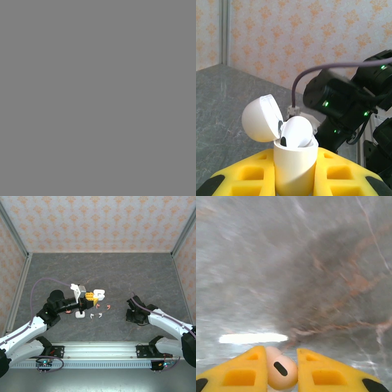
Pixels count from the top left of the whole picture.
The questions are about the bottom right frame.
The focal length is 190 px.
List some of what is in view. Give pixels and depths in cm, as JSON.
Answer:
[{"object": "white earbud", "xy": [282, 371], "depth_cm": 8.3}]

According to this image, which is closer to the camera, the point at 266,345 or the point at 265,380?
the point at 265,380

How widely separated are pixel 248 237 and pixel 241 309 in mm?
43

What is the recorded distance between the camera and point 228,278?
4.54 inches

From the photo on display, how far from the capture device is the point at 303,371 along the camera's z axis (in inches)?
2.74

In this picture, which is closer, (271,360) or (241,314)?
(271,360)

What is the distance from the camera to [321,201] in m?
0.10

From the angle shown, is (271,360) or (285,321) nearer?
(271,360)

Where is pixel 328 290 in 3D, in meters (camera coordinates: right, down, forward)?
(0.019, -0.002, 0.107)

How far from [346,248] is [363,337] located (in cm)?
5.0

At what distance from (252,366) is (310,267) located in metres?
0.06

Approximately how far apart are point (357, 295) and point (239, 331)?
75 mm

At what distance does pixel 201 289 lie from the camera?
120 mm

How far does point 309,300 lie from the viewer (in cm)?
11.0

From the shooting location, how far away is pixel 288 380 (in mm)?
82

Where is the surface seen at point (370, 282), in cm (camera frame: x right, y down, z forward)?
(4.0, -0.6, 10.2)

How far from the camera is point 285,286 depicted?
11.0cm

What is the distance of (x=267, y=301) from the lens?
11.4 centimetres
